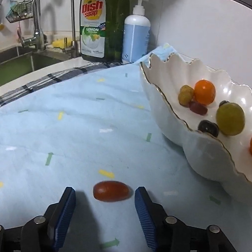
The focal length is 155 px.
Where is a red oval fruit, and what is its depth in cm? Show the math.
Location: (112, 194)
Endpoints: (112, 180), (112, 202)
Span in the image = 202 - 180 = 22 px
Actual span ≈ 1.8 cm
Depth = focal length · actual span / span in the image = 155 · 1.8 / 22 = 12.7 cm
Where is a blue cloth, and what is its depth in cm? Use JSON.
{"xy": [53, 131], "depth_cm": 17.2}
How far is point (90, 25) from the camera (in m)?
0.276
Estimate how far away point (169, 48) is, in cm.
27.7
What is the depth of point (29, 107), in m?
0.201
